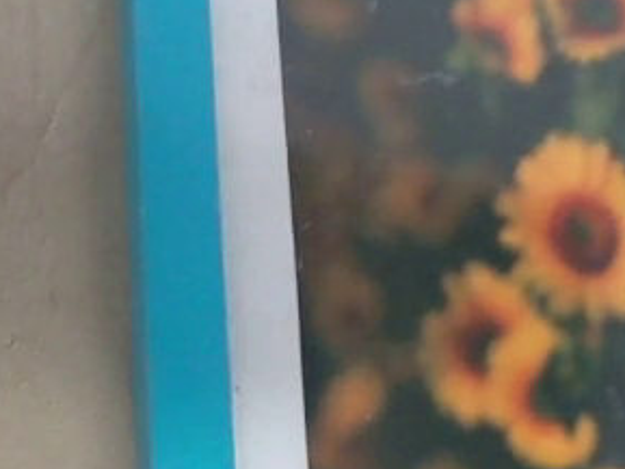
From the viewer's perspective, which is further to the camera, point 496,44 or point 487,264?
point 496,44

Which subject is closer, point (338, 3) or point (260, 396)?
point (260, 396)

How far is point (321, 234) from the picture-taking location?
221 millimetres

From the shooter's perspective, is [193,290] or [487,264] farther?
[487,264]

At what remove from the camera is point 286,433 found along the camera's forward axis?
20.5cm

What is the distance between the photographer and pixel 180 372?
197mm

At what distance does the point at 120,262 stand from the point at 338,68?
0.080 meters

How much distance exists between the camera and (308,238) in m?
0.219

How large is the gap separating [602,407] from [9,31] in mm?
191

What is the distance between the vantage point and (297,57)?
0.231 meters

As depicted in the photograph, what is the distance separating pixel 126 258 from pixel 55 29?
6.2 centimetres

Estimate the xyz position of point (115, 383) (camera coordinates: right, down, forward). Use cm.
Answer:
(-4.8, 3.6, 20.1)

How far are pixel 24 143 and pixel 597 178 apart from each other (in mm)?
166

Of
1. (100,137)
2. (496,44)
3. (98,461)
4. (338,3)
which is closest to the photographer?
(98,461)

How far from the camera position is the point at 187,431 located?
0.636 ft

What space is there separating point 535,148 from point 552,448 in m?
0.087

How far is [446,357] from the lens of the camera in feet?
0.748

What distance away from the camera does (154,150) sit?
0.681 ft

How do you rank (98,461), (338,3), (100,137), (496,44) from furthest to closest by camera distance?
(496,44) > (338,3) > (100,137) > (98,461)

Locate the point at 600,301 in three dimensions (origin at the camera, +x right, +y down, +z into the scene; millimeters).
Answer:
(84, 20, 254)

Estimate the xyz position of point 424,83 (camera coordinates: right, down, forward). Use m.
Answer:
(0.031, -0.042, 0.246)

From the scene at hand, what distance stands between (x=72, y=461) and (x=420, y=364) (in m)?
0.093

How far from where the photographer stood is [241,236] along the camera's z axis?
212 millimetres
